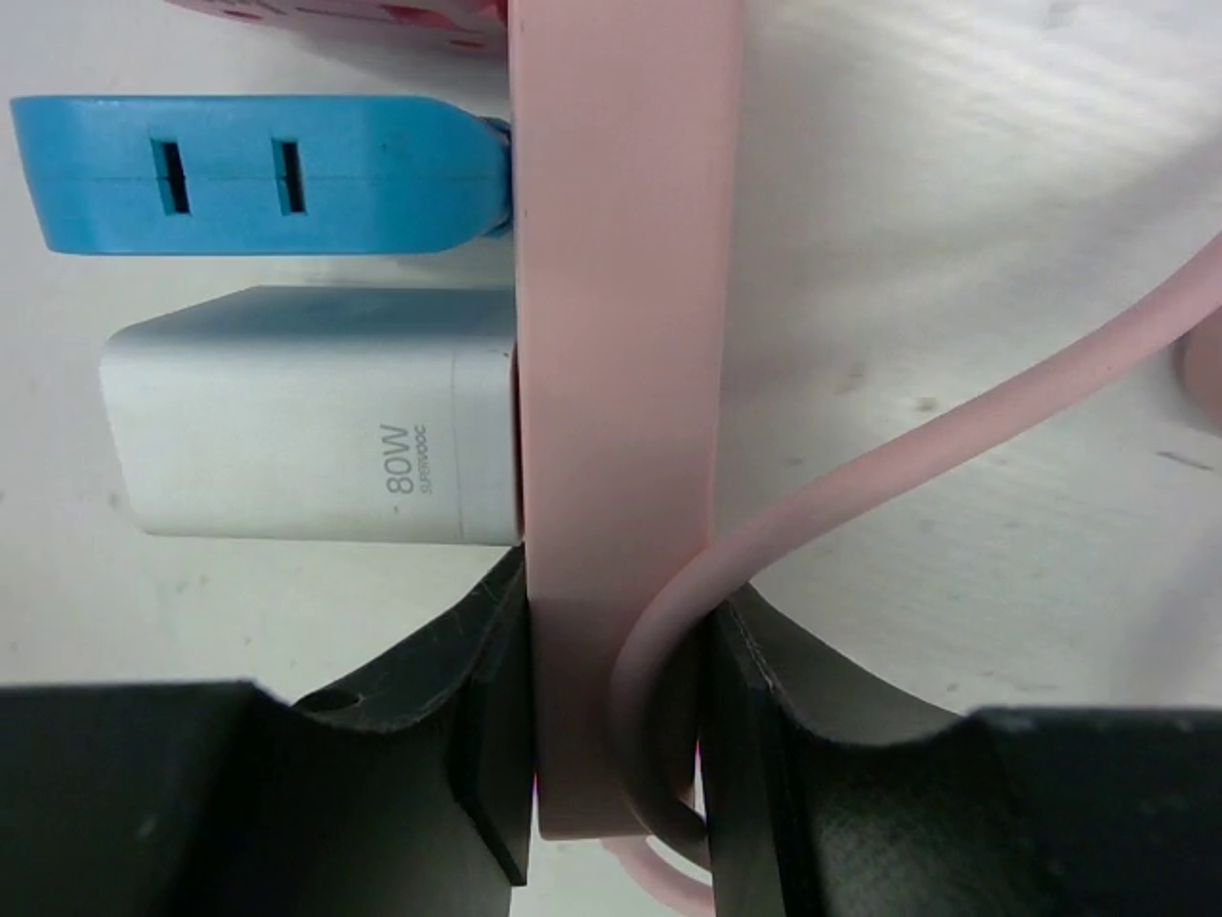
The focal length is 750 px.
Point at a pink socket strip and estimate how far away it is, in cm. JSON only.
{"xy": [611, 287], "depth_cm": 10.2}
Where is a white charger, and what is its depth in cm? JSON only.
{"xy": [316, 440], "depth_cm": 10.8}
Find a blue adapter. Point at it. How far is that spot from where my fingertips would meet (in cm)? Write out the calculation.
Where the fingertips would meet: pixel (619, 561), depth ≈ 14.9 cm
Blue adapter: pixel (249, 176), depth ≈ 9.1 cm
Ahead = object depth - fingertip depth = 9.1 - 14.9 = -5.8 cm
Right of the fingertips ≈ -4.5 cm
Down from the fingertips ≈ -5.4 cm
Distance = √(ahead² + right² + down²) = √((-5.8)² + (-4.5)² + (-5.4)²) = 9.1 cm
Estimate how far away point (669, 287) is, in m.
0.10
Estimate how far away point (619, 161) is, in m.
0.10
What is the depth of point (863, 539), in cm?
15.8
